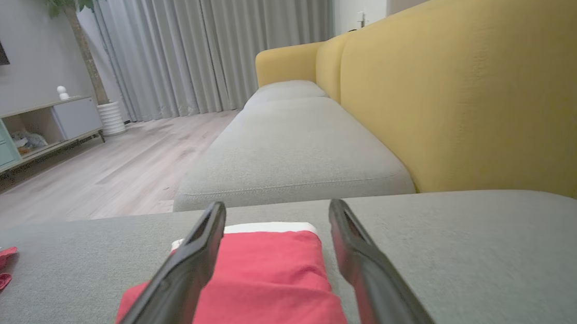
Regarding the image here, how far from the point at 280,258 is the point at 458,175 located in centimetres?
44.0

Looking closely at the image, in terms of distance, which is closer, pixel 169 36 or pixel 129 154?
pixel 129 154

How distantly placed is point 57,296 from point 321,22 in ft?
12.06

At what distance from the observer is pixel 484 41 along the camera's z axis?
43.3cm

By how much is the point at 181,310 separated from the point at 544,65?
0.59 m

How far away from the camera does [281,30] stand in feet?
11.05

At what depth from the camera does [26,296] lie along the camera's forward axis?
0.25 m

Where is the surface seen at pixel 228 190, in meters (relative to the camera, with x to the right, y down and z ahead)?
(-0.132, 0.064, 0.560)

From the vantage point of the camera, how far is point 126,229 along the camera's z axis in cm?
37.3

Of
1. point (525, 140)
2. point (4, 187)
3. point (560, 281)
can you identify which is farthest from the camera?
point (4, 187)

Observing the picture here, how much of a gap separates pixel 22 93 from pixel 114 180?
156.3 centimetres

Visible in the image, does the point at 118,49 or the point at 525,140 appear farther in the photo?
the point at 118,49

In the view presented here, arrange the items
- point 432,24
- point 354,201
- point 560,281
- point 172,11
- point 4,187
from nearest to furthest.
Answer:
point 560,281
point 354,201
point 432,24
point 4,187
point 172,11

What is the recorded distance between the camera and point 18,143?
1911mm

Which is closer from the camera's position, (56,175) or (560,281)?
(560,281)

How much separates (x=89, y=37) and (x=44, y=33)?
2.158ft

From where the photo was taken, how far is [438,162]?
0.53 metres

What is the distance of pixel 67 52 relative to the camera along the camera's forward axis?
2.73 meters

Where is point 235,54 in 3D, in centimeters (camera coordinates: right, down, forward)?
(-69.0, -138.3, 344.6)

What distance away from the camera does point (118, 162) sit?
1981 mm

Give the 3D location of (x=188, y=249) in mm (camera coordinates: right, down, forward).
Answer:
(-33, 29, 80)

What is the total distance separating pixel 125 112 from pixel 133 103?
0.19 m

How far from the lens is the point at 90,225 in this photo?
0.41 m
